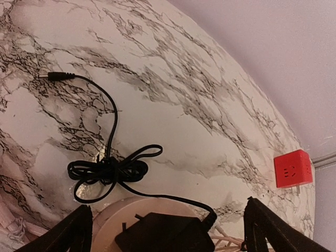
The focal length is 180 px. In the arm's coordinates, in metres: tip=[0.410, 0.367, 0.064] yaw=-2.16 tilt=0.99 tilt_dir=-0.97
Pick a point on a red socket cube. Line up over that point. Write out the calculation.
Red socket cube: pixel (293, 168)
Where the gripper would land: (137, 213)
Gap right in the picture ≈ 0.272 m
Gap up in the picture ≈ 0.042 m
Picture right, in the arm's axes = (cos(yaw), sin(yaw)) = (cos(-2.16), sin(-2.16)) = (-0.556, -0.831)
Picture up, in the arm's axes = (-sin(yaw), cos(yaw)) = (0.831, -0.556)
Move = gap right * picture right + gap up * picture up = 0.272 * (-0.556, -0.831) + 0.042 * (0.831, -0.556) = (-0.116, -0.249) m
Target = tip + move = (0.410, 0.367) + (-0.116, -0.249) = (0.294, 0.118) m
Length of the move = sqrt((-0.116)^2 + (-0.249)^2) = 0.275 m
Lined up before the move (within 0.02 m)? 0.275 >= 0.02, so no
